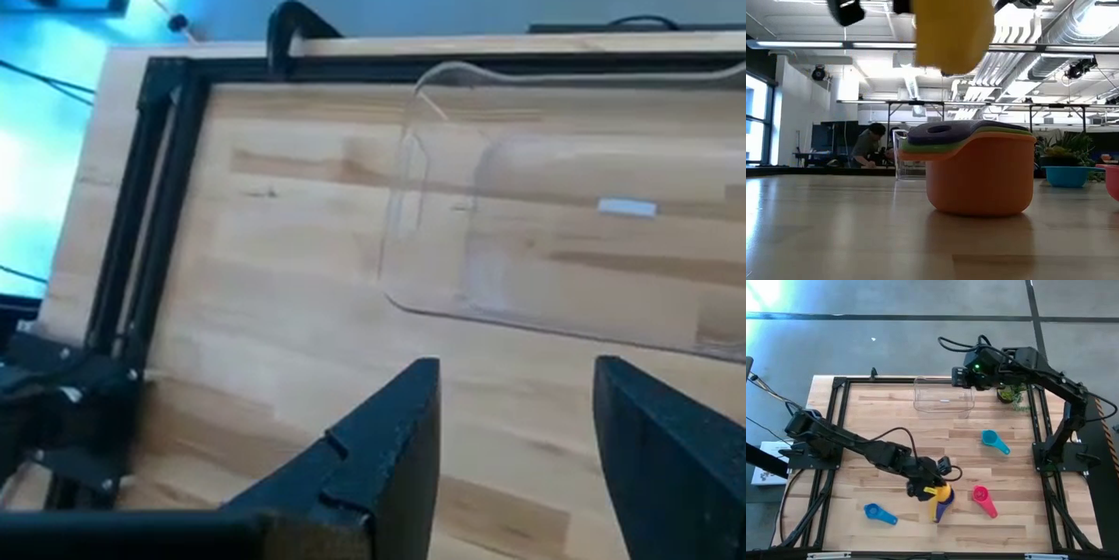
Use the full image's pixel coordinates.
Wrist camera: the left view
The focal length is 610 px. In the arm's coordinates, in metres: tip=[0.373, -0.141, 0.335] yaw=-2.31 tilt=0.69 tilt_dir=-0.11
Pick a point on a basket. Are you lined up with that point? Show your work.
Basket: pixel (607, 200)
Going straight down, the gripper lands at: (704, 388)
Gap right in the picture ≈ -0.059 m
Gap up in the picture ≈ 0.139 m
Picture right, in the arm's axes = (cos(yaw), sin(yaw)) = (cos(-2.31), sin(-2.31)) = (-0.674, -0.739)
Picture up, in the arm's axes = (-sin(yaw), cos(yaw)) = (0.739, -0.674)
Move = gap right · picture right + gap up · picture up = -0.059 · (-0.674, -0.739) + 0.139 · (0.739, -0.674) = (0.142, -0.050) m
Goal = tip + move = (0.373, -0.141) + (0.142, -0.050) = (0.515, -0.191) m
Length of the move = √(0.142² + (-0.050)²) = 0.151 m
Lined up (within 0.02 m)? 0.151 ≥ 0.02, so no
